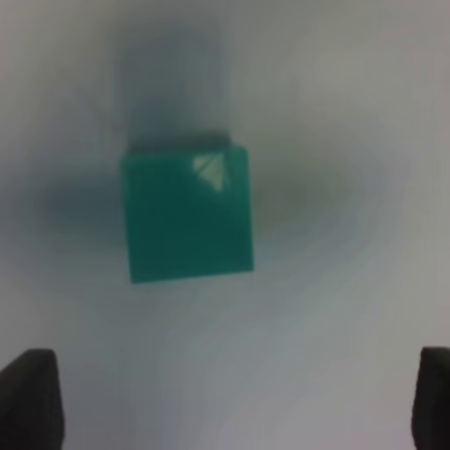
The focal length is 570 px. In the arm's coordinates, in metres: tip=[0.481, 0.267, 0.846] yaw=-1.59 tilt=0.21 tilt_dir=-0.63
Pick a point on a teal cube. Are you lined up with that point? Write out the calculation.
Teal cube: at (187, 213)
Where the gripper would land: (217, 284)
Error right in the picture ≈ -0.008 m
Error up in the picture ≈ 0.023 m
Picture right, in the arm's axes = (cos(yaw), sin(yaw)) = (cos(-1.59), sin(-1.59)) = (-0.019, -1.000)
Picture up, in the arm's axes = (-sin(yaw), cos(yaw)) = (1.000, -0.019)
Move = error right × picture right + error up × picture up = -0.008 × (-0.019, -1.000) + 0.023 × (1.000, -0.019) = (0.023, 0.008) m
New position = tip + move = (0.481, 0.267) + (0.023, 0.008) = (0.504, 0.275) m
Distance to move = √(0.023² + 0.008²) = 0.024 m
Lined up (within 0.02 m)? 0.024 ≥ 0.02, so no
